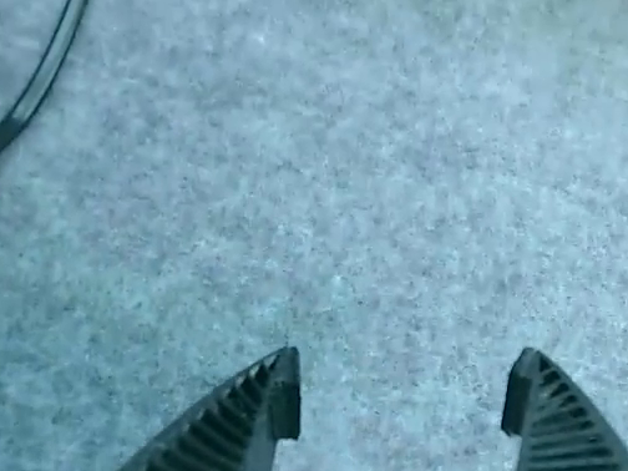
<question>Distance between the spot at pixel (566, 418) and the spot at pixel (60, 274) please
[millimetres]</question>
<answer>~126 mm</answer>
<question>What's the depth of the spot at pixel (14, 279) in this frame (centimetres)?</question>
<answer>~14.9 cm</answer>
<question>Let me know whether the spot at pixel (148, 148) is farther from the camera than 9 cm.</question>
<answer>yes</answer>
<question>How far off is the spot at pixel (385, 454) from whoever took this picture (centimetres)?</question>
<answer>~15.4 cm</answer>
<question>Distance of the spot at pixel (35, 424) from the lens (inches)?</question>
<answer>~5.5 in</answer>
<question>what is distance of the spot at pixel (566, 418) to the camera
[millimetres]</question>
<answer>~95 mm</answer>
